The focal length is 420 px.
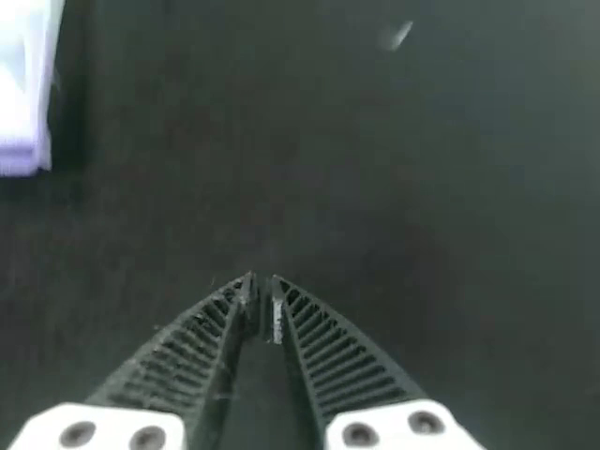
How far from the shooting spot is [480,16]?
1.031 feet

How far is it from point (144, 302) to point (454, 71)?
0.791 feet

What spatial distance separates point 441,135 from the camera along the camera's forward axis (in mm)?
263

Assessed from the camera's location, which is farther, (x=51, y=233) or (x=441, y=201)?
(x=441, y=201)

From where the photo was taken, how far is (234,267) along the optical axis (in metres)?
0.198

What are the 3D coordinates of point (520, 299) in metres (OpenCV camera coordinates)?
(0.125, 0.044, 0.236)

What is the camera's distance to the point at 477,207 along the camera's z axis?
0.822 ft

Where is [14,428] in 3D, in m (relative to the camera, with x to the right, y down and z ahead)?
(-0.101, 0.076, 0.153)

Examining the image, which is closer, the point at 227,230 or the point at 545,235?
the point at 227,230

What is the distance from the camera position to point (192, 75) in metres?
0.228

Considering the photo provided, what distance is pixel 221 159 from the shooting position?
216 mm

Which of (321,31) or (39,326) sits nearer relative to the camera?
(39,326)

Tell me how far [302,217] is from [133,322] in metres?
0.092

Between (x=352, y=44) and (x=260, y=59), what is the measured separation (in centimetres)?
6.3

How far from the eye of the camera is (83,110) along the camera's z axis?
0.204 meters

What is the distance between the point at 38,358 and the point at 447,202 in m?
0.213

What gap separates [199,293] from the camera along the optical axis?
189 millimetres

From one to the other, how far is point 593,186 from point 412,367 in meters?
0.191

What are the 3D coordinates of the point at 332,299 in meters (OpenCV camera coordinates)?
(0.018, 0.039, 0.205)

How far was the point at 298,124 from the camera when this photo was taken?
0.779ft

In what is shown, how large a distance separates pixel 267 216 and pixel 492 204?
0.139 metres
